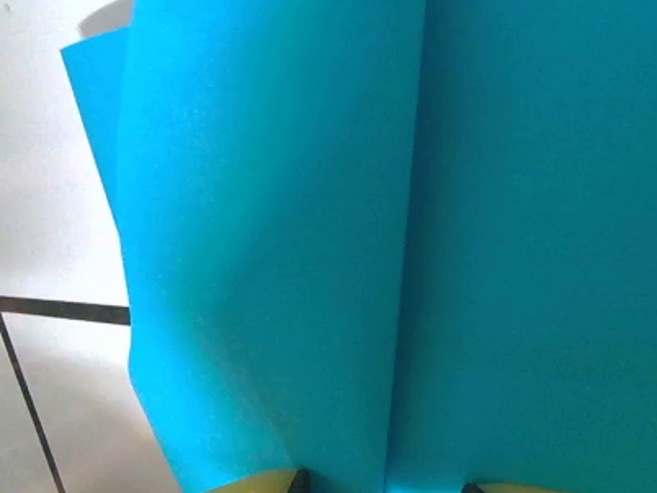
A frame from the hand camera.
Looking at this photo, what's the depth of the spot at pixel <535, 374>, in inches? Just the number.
3.0
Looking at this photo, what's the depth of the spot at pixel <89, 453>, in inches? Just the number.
6.1
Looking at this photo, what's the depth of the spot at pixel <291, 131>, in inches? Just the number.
2.9
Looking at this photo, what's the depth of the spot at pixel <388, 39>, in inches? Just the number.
2.6
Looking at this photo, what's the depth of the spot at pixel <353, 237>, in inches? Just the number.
3.0
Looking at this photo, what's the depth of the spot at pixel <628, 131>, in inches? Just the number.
2.4
